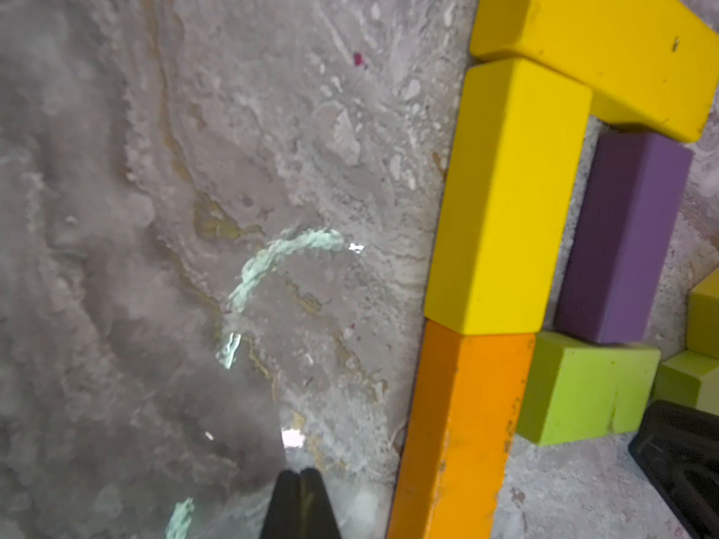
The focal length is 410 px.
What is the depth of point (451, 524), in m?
0.113
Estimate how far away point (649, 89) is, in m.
0.113
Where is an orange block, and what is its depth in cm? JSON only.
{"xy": [473, 369], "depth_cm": 10.4}
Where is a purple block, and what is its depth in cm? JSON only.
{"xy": [637, 179], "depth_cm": 12.1}
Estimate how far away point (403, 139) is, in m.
0.099
